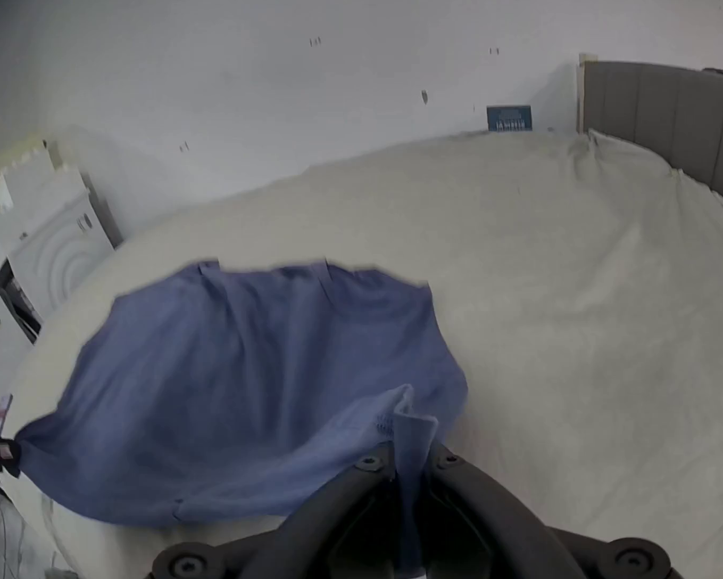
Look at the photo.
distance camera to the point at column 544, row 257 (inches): 13
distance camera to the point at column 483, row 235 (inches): 16
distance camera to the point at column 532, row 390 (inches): 8
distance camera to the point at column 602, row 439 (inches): 6
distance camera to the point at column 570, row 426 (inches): 7
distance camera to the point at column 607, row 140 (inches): 23
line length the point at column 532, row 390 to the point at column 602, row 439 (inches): 3
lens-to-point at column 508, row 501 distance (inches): 2
